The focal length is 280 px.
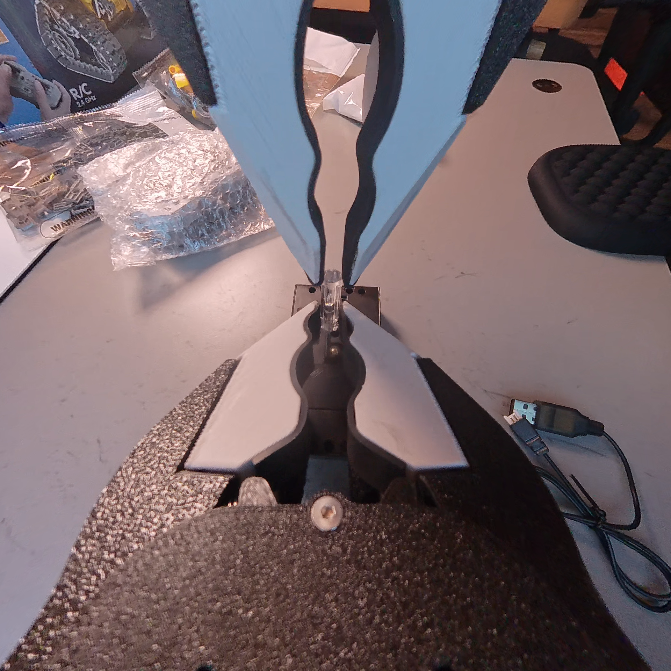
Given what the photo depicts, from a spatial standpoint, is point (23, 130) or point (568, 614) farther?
point (23, 130)

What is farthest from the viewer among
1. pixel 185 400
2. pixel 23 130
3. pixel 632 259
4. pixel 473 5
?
pixel 23 130

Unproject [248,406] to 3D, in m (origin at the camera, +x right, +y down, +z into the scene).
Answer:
(-0.024, 0.020, 0.079)

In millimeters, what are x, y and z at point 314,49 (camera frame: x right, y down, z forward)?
(-26, -350, 344)

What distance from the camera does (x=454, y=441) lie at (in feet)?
0.229

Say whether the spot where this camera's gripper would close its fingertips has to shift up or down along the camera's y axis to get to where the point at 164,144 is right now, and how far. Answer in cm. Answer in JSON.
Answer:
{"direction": "up", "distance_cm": 14.6}

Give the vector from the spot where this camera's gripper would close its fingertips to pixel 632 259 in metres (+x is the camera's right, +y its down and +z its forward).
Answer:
(0.240, -0.047, 0.075)

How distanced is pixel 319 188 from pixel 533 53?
481 millimetres

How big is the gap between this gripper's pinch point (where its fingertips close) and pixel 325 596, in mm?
123

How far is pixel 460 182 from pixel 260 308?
0.750ft

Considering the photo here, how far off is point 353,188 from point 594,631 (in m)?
0.295

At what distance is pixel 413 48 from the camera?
0.061 metres

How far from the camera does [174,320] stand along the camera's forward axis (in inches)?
7.94

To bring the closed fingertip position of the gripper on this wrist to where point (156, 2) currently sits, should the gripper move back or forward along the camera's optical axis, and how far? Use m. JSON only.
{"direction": "back", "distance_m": 0.100}

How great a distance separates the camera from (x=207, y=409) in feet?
0.255

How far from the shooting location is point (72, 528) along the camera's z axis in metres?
0.144

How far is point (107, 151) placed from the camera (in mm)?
262

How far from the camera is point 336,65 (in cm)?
34.3

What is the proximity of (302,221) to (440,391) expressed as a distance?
0.067 m

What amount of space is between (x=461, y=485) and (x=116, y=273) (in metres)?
0.268

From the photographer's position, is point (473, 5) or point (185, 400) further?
point (185, 400)

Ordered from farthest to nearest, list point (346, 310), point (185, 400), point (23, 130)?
point (23, 130)
point (346, 310)
point (185, 400)

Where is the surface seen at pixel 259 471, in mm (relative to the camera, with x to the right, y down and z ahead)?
(-17, 31, 64)

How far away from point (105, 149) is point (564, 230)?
0.419 meters

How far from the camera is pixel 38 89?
0.296 meters

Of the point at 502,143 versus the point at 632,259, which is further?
the point at 502,143

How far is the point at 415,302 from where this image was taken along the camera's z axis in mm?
209
